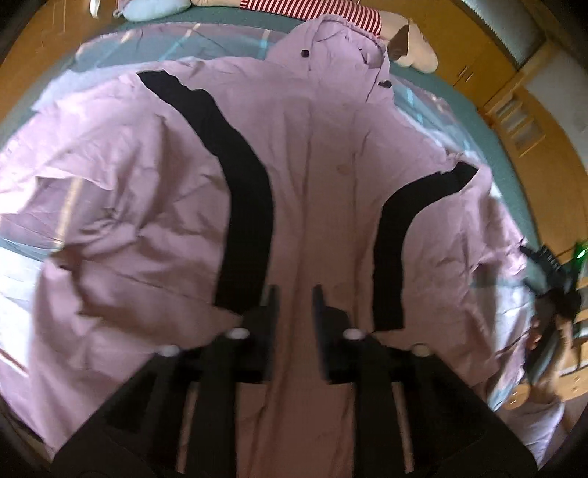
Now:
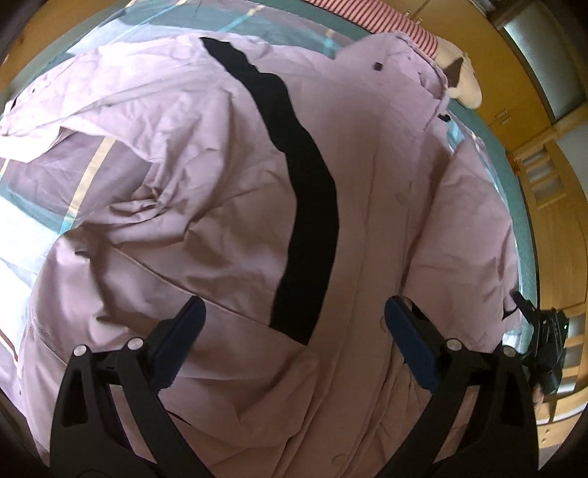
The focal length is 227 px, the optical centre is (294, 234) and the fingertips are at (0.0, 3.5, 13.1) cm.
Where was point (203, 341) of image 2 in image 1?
[152, 321]
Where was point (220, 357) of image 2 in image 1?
[169, 333]
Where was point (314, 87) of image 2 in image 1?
[241, 90]
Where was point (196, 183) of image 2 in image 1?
[140, 198]
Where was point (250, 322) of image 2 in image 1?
[195, 302]
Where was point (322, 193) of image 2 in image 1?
[254, 182]
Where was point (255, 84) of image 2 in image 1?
[185, 103]
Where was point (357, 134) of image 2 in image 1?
[290, 121]
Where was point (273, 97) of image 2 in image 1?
[202, 110]
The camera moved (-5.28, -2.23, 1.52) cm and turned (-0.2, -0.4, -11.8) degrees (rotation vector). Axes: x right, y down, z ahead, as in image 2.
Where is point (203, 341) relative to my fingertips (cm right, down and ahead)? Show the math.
Same point in image 1: (152, 321)
Lens distortion: too large to triangulate
Estimated depth ~ 11.5 cm
Right of the camera ~ -5.3 cm
Down from the camera ~ 6.3 cm
From the fingertips = (right, down, depth) - fingertips = (-5.3, 6.3, 11.5) - (0.0, 3.5, 13.1) = (-5.3, 2.8, -1.6) cm
Between the fingers? no
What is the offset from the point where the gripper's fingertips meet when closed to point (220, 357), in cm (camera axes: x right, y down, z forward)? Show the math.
Same point in image 1: (169, 333)
Lens distortion: too large to triangulate
Estimated depth ~ 11.6 cm
Right of the camera ~ -4.4 cm
Down from the camera ~ 7.4 cm
From the fingertips = (right, down, depth) - fingertips = (-4.4, 7.4, 11.6) - (0.0, 3.5, 13.1) = (-4.4, 3.9, -1.5) cm
Between the fingers? no
